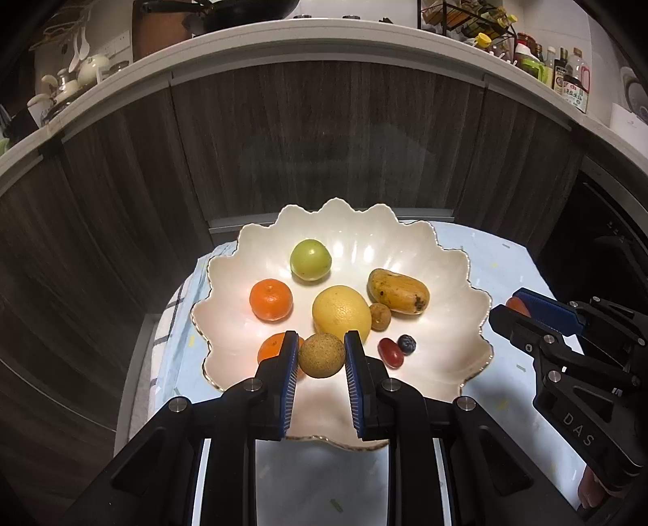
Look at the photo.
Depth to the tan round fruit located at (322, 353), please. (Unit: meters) 0.108m
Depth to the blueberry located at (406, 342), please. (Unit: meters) 0.230m
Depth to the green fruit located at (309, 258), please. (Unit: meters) 0.275m
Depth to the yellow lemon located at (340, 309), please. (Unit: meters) 0.217m
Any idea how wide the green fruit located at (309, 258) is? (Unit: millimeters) 47mm
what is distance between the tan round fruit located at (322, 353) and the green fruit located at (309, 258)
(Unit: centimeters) 17.6cm
